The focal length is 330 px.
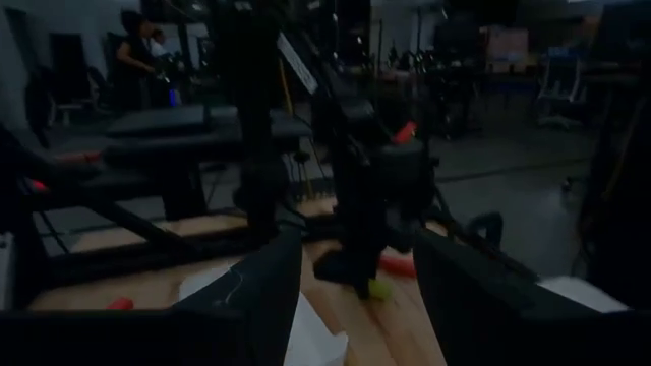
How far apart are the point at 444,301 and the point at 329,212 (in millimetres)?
639

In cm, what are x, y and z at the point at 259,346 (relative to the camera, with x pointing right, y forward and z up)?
(-1.3, 6.3, -3.1)

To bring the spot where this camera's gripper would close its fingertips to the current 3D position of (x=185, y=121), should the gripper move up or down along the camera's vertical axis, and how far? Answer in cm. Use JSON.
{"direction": "up", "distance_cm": 19.2}

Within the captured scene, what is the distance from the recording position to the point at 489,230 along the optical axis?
639mm

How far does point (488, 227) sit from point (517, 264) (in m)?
0.110

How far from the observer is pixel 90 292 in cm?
51.3

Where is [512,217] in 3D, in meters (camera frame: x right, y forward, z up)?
(1.463, 2.610, -0.258)

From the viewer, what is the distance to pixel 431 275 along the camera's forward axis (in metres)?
0.090

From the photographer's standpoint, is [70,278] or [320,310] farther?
[70,278]

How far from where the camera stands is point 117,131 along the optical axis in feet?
2.753

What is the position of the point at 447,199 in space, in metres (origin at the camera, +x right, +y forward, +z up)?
(1.056, 2.930, -0.135)

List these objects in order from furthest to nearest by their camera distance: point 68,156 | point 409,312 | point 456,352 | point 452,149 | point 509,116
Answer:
point 509,116 → point 452,149 → point 68,156 → point 409,312 → point 456,352

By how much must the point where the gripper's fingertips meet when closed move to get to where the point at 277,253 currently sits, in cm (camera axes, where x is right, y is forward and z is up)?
(-2.3, -2.6, 0.1)

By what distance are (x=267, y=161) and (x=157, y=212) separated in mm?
465

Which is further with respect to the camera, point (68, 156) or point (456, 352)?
point (68, 156)

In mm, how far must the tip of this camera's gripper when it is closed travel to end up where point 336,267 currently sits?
315

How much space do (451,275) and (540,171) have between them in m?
4.104

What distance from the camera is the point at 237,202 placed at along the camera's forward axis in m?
0.605

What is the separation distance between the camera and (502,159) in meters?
3.864

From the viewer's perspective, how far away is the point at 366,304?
47.9cm

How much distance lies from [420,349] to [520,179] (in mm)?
3449

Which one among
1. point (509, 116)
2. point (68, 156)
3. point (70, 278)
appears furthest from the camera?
point (509, 116)

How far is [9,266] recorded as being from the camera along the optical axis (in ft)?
1.524

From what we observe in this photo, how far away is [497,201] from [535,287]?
314.8cm

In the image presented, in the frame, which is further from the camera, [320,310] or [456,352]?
[320,310]

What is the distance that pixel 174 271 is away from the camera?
1.832 ft

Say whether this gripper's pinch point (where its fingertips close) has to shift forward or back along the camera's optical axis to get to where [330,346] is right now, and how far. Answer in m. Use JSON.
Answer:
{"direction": "forward", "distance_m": 0.230}
